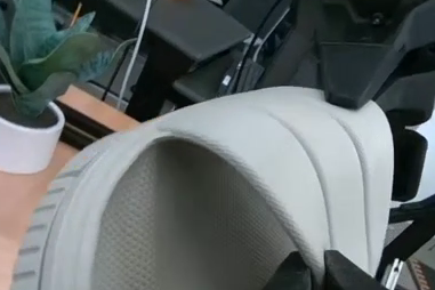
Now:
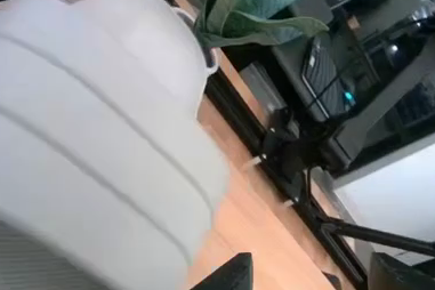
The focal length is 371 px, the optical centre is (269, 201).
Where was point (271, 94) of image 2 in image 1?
hidden
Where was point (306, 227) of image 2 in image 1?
hidden
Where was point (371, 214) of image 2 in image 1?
hidden
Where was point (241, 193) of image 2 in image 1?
out of view
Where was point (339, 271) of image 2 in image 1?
hidden
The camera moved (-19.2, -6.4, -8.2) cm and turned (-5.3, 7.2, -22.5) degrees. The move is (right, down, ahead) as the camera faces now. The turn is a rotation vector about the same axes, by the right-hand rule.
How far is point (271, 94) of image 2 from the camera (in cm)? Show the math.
Same point in image 1: hidden, so can't triangulate
Estimated depth ≈ 88.7 cm
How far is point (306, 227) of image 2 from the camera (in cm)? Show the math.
Same point in image 1: hidden, so can't triangulate
Estimated depth ≈ 74.8 cm
